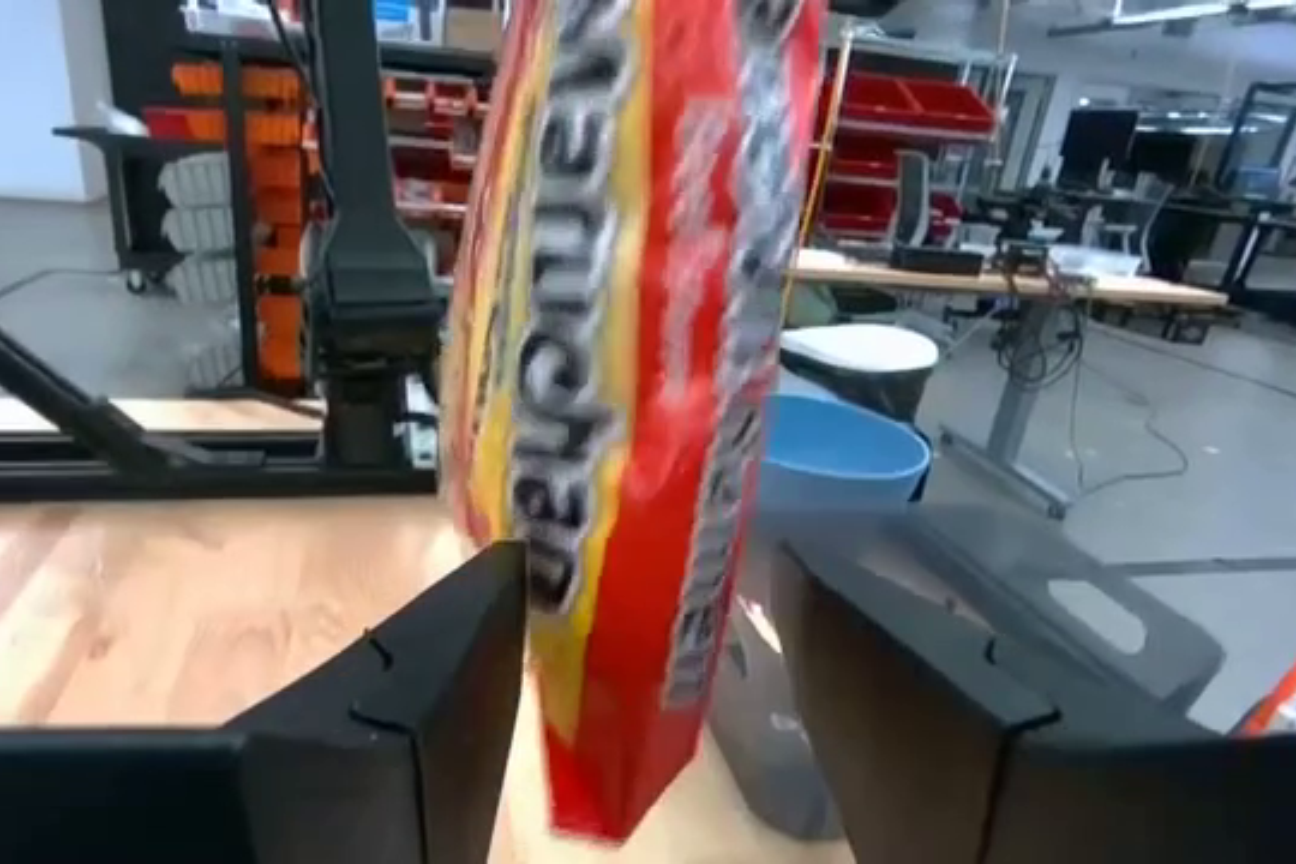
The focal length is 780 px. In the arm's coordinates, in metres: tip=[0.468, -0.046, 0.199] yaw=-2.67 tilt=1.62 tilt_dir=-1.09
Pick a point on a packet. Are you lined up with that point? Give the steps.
Packet: pixel (642, 178)
Going straight down, the gripper lands: below the image
Error right in the image ≈ -0.007 m
Error up in the image ≈ -0.011 m, after correcting for the viewing angle (in raw pixels, the point is above the landing spot)
Image right, in the arm's axes = (cos(yaw), sin(yaw)) = (cos(-2.67), sin(-2.67)) = (-0.891, -0.454)
Image up, in the arm's axes = (-sin(yaw), cos(yaw)) = (0.454, -0.891)
Move = error right * image right + error up * image up = -0.007 * (-0.891, -0.454) + (-0.011) * (0.454, -0.891) = (0.001, 0.013) m
Target = tip + move = (0.468, -0.046) + (0.001, 0.013) = (0.469, -0.033) m
Length of the move = sqrt(0.001^2 + 0.013^2) = 0.013 m
Lined up (within 0.02 m)? 0.013 < 0.02, so yes
